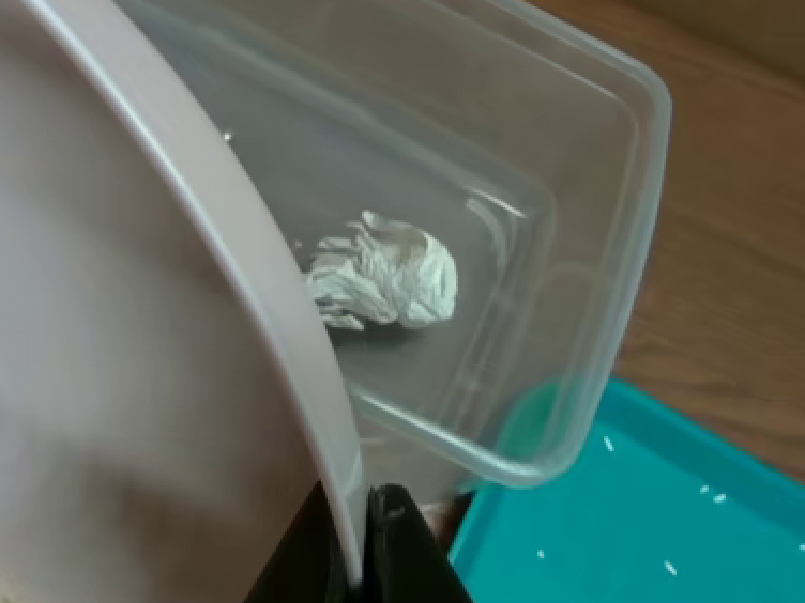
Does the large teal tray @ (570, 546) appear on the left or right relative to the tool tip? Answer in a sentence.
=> Measured against the claw, the large teal tray @ (570, 546) lies right.
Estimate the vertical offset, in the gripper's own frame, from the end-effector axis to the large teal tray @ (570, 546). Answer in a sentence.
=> In gripper coordinates, the vertical correction needed to align with the large teal tray @ (570, 546) is 15.2 cm down.
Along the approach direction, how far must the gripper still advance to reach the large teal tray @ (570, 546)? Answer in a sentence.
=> The axial distance from the jaws to the large teal tray @ (570, 546) is 13.2 cm.
